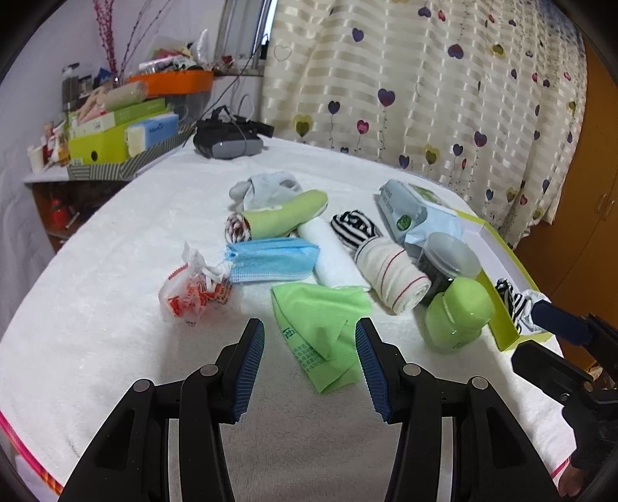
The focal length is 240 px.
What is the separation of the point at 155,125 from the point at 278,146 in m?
0.301

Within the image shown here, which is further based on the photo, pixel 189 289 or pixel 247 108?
pixel 247 108

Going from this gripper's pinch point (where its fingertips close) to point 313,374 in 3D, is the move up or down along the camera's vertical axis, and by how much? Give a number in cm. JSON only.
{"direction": "down", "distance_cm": 4.4}

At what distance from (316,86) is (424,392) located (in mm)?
760

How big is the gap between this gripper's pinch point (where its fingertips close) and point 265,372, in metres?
0.057

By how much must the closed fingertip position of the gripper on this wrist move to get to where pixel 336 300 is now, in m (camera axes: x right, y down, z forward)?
(0.024, -0.002, 0.070)

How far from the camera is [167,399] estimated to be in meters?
0.061

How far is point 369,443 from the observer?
0.408 ft

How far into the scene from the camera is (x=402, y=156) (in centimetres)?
69.7

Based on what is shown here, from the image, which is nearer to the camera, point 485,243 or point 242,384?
point 242,384

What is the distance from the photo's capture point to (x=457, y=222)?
0.271 m

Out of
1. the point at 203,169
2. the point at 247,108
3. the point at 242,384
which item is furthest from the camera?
the point at 247,108

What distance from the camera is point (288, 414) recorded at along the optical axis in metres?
0.134

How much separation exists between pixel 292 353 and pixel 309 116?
0.687 metres

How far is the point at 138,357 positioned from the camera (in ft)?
0.441

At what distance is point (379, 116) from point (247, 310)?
77.3 cm

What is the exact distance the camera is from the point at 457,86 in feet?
1.685

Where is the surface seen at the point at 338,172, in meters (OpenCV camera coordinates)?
(0.063, -0.188, 0.468)

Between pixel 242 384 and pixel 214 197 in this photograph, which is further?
pixel 214 197

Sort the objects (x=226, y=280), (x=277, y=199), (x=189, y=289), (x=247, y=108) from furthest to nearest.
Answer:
1. (x=247, y=108)
2. (x=277, y=199)
3. (x=226, y=280)
4. (x=189, y=289)

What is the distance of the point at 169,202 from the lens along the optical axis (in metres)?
0.282

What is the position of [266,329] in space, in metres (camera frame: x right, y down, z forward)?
(-0.033, 0.053, 0.180)

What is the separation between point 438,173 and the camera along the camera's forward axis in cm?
75.5

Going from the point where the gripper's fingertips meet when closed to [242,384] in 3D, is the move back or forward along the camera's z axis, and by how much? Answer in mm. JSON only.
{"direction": "back", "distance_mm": 55}

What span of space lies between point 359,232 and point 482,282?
6.97 inches

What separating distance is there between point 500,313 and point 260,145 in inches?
20.62

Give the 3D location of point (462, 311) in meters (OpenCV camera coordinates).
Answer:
(0.124, 0.039, 0.160)
